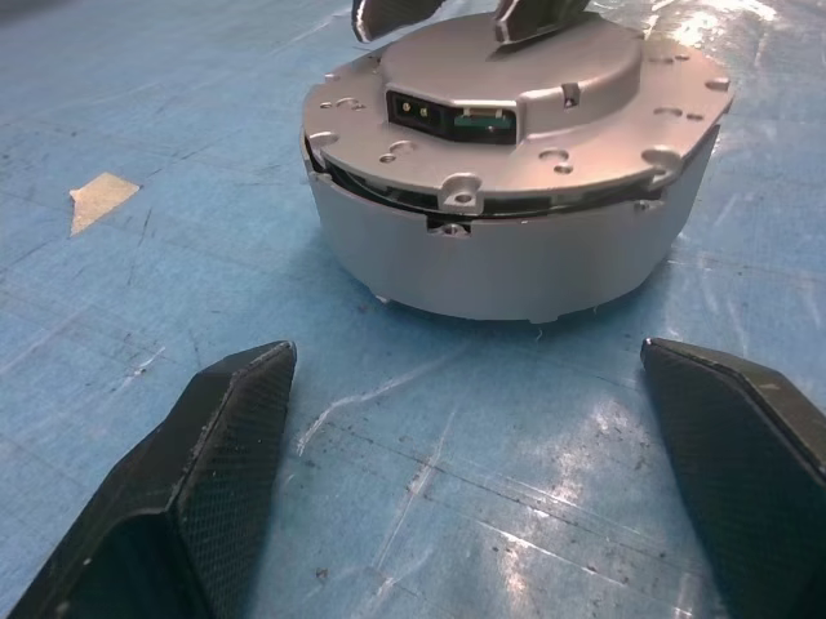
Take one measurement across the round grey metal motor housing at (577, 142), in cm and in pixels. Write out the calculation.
Actual span: about 8.7 cm
Edges: (322, 230), (729, 91)
Span in pixels = sqrt((729 - 322)^2 + (230 - 91)^2) = 430 px
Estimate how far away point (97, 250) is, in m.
0.155
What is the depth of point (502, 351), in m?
0.112
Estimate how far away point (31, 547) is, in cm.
9.2
